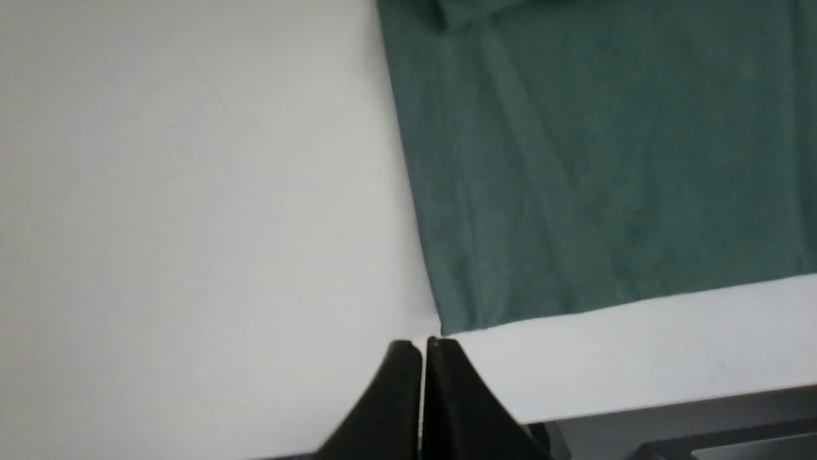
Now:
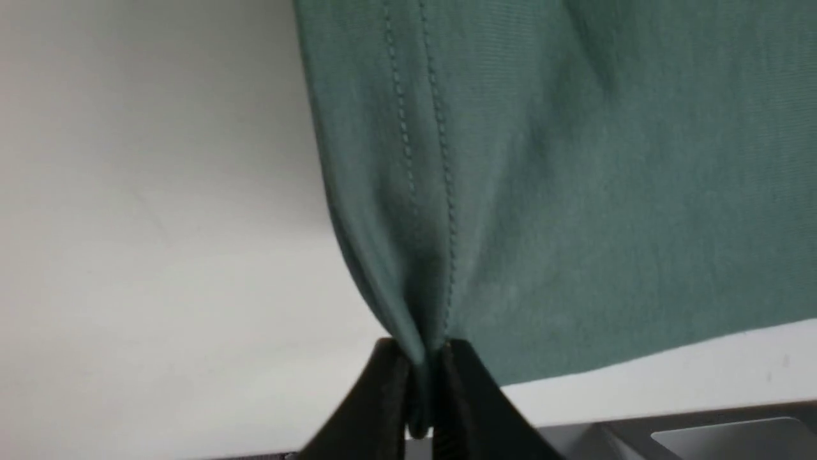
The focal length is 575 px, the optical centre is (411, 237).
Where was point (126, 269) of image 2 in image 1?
[280, 323]
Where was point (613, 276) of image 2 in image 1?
[593, 311]
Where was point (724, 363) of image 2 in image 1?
[686, 369]
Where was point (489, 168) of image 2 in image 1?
[501, 246]
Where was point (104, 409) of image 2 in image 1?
[264, 417]
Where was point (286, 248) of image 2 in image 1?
[377, 304]
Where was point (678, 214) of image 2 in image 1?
[631, 267]
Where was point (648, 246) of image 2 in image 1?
[614, 289]
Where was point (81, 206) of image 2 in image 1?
[254, 285]
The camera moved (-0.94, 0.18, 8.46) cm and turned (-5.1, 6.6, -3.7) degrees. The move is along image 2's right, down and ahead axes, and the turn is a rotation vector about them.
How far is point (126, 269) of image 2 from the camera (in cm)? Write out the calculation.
Same point in image 1: (280, 323)
Lens distortion: small
Corrected for the turn = (280, 323) rotated by (5.1, -6.6, 3.7) degrees = (206, 262)
Disparity in x = 206 − 126 = 80 px
Pixels from centre = 206 − 411 = -205 px
Depth = (focal length × move right − pixels from centre × move ahead) ÷ disparity = (575 × (-0.94) − (-205) × 8.46) ÷ 80 = (-540.5 − (-1734.3)) ÷ 80 = 1193.8 ÷ 80 = 14.9 cm
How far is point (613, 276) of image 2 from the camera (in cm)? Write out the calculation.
Same point in image 1: (593, 311)
Lens distortion: small
Corrected for the turn = (593, 311) rotated by (5.1, -6.6, 3.7) degrees = (518, 267)
Disparity in x = 518 − 613 = -95 px
Pixels from centre = 518 − 411 = 107 px
Depth = (focal length × move right − pixels from centre × move ahead) ÷ disparity = (575 × (-0.94) − 107 × 8.46) ÷ (-95) = (-540.5 − 905.22) ÷ (-95) = -1445.72 ÷ (-95) = 15.2 cm
